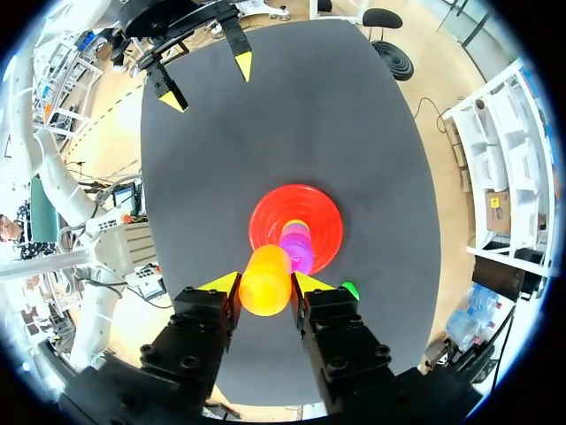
Prompt: So how far away from us is the spot at (355, 65) in this picture, in millimeters? Roughly is fine.
Response: 320

Prompt: I'd like to know which is nearer the camera: the spot at (233, 364) or the spot at (395, 127).
Response: spot at (395, 127)

Prompt: Along the viewing direction, how far away is the spot at (309, 57), in millimeters? Roughly is fine.
Response: 335

Prompt: What's the distance to the spot at (388, 342) from the camera position, in millimeters? Roughly is fine.
Response: 311

